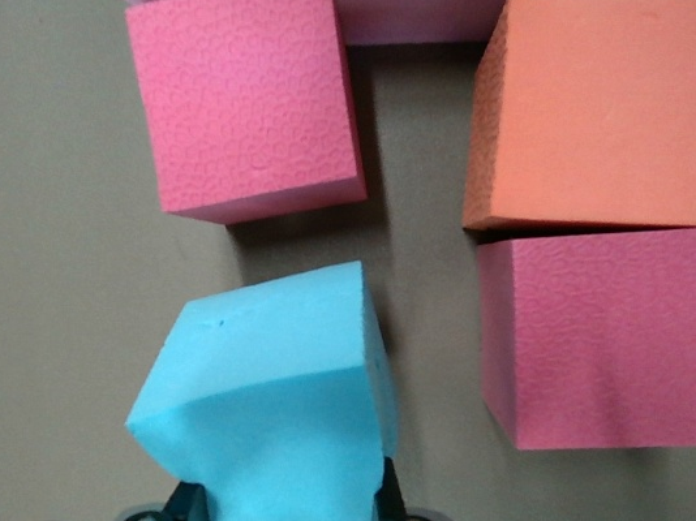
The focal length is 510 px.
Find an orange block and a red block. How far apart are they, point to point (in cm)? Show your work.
Orange block: at (608, 113), depth ≈ 13.3 cm
Red block: at (244, 99), depth ≈ 14.3 cm
Difference across the image ≈ 9.8 cm
Depth difference = 14.3 - 13.3 = 1.0 cm
Total distance = √(difference across the image² + depth difference²) = √(9.8² + 1.0²) = 9.9 cm
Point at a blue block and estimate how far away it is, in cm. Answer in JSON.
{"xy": [283, 407], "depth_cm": 11.9}
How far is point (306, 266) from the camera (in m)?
0.206
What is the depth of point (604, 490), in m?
0.202
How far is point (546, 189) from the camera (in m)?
0.136
